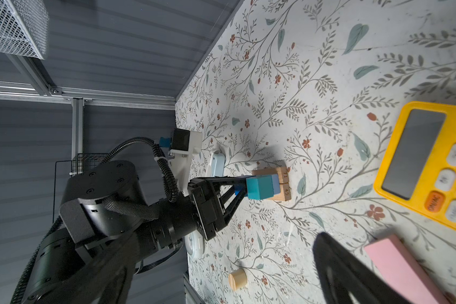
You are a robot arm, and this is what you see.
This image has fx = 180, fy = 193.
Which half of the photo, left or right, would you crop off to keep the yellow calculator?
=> left
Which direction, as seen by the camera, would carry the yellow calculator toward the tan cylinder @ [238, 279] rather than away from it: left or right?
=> left
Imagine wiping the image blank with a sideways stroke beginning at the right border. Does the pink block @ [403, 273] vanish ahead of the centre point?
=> yes
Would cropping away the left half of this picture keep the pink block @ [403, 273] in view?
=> yes
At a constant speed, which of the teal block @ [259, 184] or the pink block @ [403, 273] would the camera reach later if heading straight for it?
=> the teal block
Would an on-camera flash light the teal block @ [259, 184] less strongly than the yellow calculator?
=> yes
